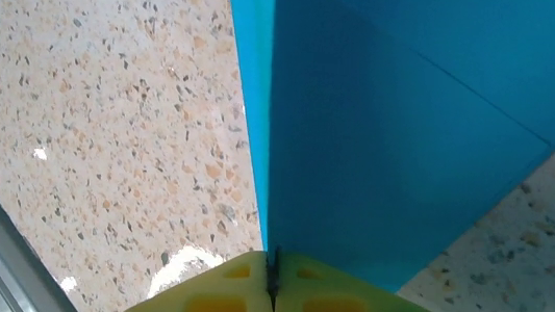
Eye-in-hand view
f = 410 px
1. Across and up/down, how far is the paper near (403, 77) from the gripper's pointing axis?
Right: 2.7 cm; up: 4.3 cm
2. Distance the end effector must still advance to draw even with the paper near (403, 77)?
Approx. 1.2 cm
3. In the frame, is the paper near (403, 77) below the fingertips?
No
